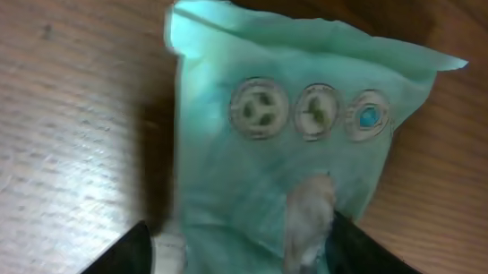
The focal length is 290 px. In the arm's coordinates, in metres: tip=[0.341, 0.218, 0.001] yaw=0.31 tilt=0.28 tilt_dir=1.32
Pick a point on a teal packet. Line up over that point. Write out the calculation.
Teal packet: at (303, 145)
Spot straight below the gripper: (227, 241)
Offset right in the picture ~ 0.022 m
Offset up in the picture ~ 0.033 m
Picture right, in the arm's axes = (cos(yaw), sin(yaw)) = (cos(0.31), sin(0.31)) = (0.952, 0.305)
Picture up, in the arm's axes = (-sin(yaw), cos(yaw)) = (-0.305, 0.952)
Move = offset right * picture right + offset up * picture up = 0.022 * (0.952, 0.305) + 0.033 * (-0.305, 0.952) = (0.011, 0.038) m
Target = tip + move = (0.341, 0.218) + (0.011, 0.038) = (0.352, 0.256) m
Length of the move = sqrt(0.011**2 + 0.038**2) = 0.040 m
Lined up before the move (within 0.02 m)? 0.040 >= 0.02, so no
